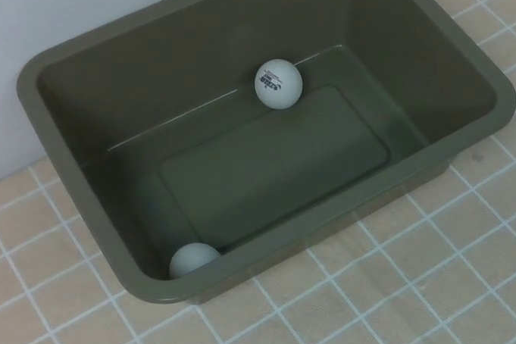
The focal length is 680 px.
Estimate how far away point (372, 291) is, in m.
0.52
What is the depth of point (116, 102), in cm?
53.9
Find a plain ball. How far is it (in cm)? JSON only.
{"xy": [277, 76], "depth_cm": 56.4}
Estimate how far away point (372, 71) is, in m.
0.61
